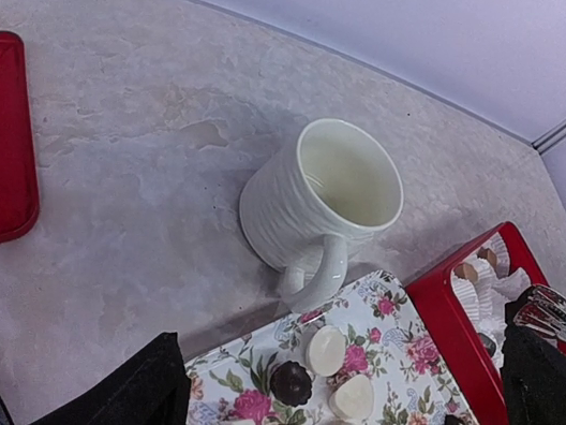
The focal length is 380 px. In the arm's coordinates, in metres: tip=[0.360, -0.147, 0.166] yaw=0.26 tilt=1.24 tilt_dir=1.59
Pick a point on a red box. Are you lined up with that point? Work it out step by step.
Red box: at (452, 333)
Spot straight below the gripper: (199, 392)
Error right in the picture ≈ 0.193 m
Error up in the picture ≈ 0.058 m
Picture right, in the arm's axes = (cos(yaw), sin(yaw)) = (cos(0.26), sin(0.26)) = (0.966, 0.257)
Picture up, in the arm's axes = (-sin(yaw), cos(yaw)) = (-0.257, 0.966)
Move = error right × picture right + error up × picture up = 0.193 × (0.966, 0.257) + 0.058 × (-0.257, 0.966) = (0.172, 0.106) m
Target = tip + move = (0.360, -0.147) + (0.172, 0.106) = (0.532, -0.041) m
Distance to move = √(0.172² + 0.106²) = 0.202 m
Lined up (within 0.02 m)? 0.202 ≥ 0.02, so no
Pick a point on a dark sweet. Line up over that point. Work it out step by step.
Dark sweet: at (291, 382)
Spot straight below the gripper: (199, 392)
Error right in the picture ≈ 0.052 m
Error up in the picture ≈ 0.013 m
Picture right, in the arm's axes = (cos(yaw), sin(yaw)) = (cos(0.26), sin(0.26)) = (0.966, 0.257)
Picture up, in the arm's axes = (-sin(yaw), cos(yaw)) = (-0.257, 0.966)
Move = error right × picture right + error up × picture up = 0.052 × (0.966, 0.257) + 0.013 × (-0.257, 0.966) = (0.047, 0.026) m
Target = tip + move = (0.360, -0.147) + (0.047, 0.026) = (0.407, -0.121) m
Distance to move = √(0.047² + 0.026²) = 0.054 m
Lined up to begin with (within 0.02 m)? 0.054 ≥ 0.02, so no
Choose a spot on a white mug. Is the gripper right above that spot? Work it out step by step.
White mug: at (355, 191)
Spot straight below the gripper: (199, 392)
Error right in the picture ≈ 0.087 m
Error up in the picture ≈ 0.159 m
Picture right, in the arm's axes = (cos(yaw), sin(yaw)) = (cos(0.26), sin(0.26)) = (0.966, 0.257)
Picture up, in the arm's axes = (-sin(yaw), cos(yaw)) = (-0.257, 0.966)
Move = error right × picture right + error up × picture up = 0.087 × (0.966, 0.257) + 0.159 × (-0.257, 0.966) = (0.043, 0.176) m
Target = tip + move = (0.360, -0.147) + (0.043, 0.176) = (0.403, 0.029) m
Distance to move = √(0.043² + 0.176²) = 0.181 m
Lined up (within 0.02 m)? 0.181 ≥ 0.02, so no
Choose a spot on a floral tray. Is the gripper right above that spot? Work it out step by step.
Floral tray: at (391, 349)
Spot straight below the gripper: (199, 392)
Error right in the picture ≈ 0.154 m
Error up in the picture ≈ 0.051 m
Picture right, in the arm's axes = (cos(yaw), sin(yaw)) = (cos(0.26), sin(0.26)) = (0.966, 0.257)
Picture up, in the arm's axes = (-sin(yaw), cos(yaw)) = (-0.257, 0.966)
Move = error right × picture right + error up × picture up = 0.154 × (0.966, 0.257) + 0.051 × (-0.257, 0.966) = (0.136, 0.089) m
Target = tip + move = (0.360, -0.147) + (0.136, 0.089) = (0.496, -0.058) m
Distance to move = √(0.136² + 0.089²) = 0.163 m
Lined up (within 0.02 m)? 0.163 ≥ 0.02, so no
